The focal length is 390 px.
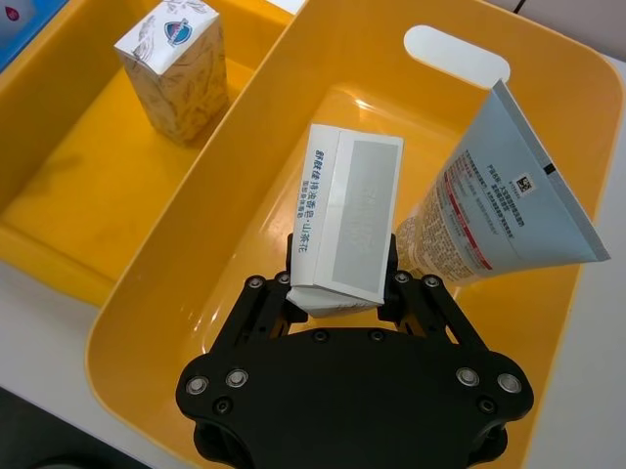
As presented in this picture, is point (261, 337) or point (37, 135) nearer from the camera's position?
point (261, 337)

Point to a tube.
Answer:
(499, 195)

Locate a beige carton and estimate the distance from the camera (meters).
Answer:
(178, 83), 0.247 meters

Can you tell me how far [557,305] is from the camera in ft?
0.62

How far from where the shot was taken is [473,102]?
0.987ft

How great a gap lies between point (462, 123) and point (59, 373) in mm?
366

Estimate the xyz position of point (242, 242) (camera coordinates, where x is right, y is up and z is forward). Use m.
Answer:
(-0.055, -0.008, 0.292)

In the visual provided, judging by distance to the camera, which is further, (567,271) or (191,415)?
(567,271)

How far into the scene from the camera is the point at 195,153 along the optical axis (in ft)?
1.04

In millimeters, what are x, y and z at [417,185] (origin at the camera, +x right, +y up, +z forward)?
(85, 40, 321)

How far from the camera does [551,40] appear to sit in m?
0.23

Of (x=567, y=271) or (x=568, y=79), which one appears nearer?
(x=567, y=271)

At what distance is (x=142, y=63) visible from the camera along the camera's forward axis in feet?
0.74

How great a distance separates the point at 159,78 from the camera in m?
0.23

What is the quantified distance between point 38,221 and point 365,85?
0.29m

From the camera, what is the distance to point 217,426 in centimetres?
10.1

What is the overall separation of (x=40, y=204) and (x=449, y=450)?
33.2 centimetres

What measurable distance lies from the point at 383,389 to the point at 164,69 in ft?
0.70

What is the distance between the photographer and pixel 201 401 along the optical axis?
0.10m
